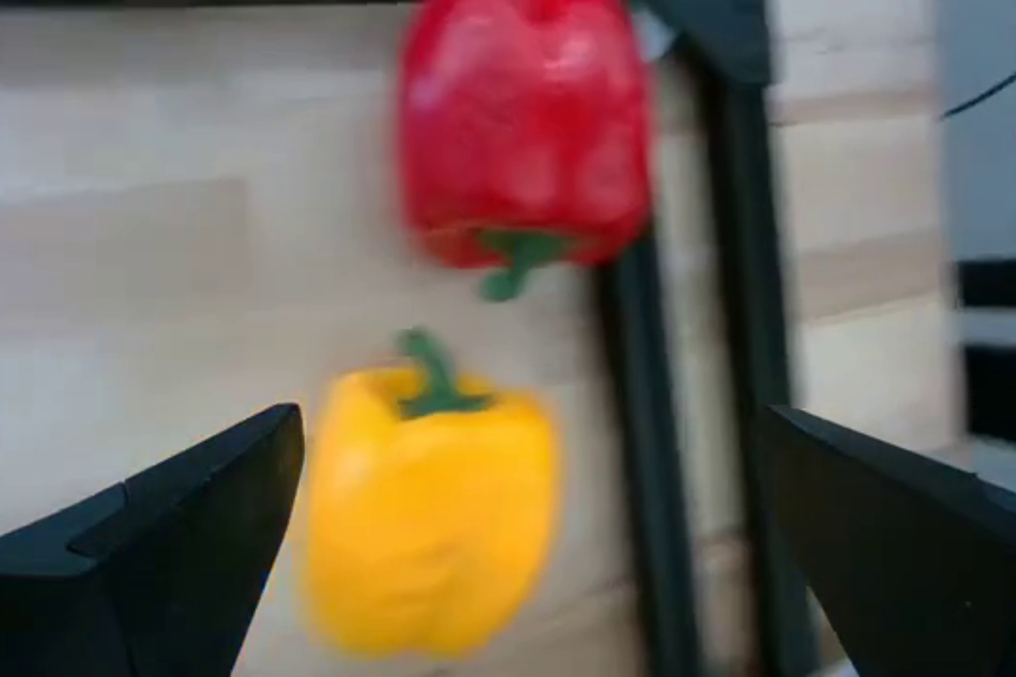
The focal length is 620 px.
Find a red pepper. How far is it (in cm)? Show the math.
Position in the image: (526, 125)
Edges: (396, 149), (649, 149)
Size in the image = 649 - 396 = 253 px
Actual size ~ 7.4 cm
Depth = focal length * actual size / size in the image = 620 * 7.4 / 253 = 18.1 cm
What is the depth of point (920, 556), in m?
0.07
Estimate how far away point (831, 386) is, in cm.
27.0
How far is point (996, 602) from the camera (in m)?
0.06
